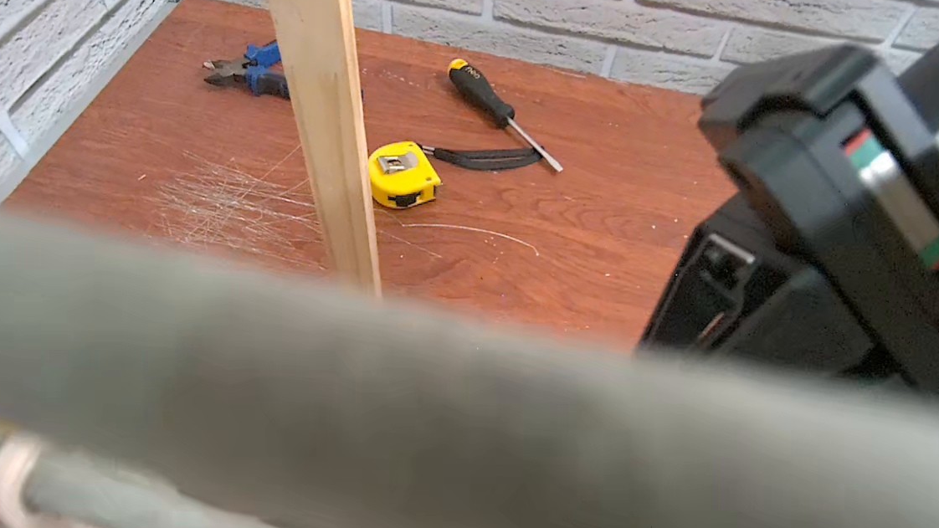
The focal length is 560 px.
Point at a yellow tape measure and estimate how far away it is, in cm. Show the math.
Position in the image: (405, 181)
Endpoints: (395, 142), (410, 206)
Size in pixels = sqrt((410 - 395)^2 + (206 - 142)^2) = 66 px
Actual size: about 5.8 cm
Distance = focal length * actual size / size in pixels = 560 * 5.8 / 66 = 49.2 cm
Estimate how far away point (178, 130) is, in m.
0.515
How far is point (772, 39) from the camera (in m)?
0.597
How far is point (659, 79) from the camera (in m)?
0.656
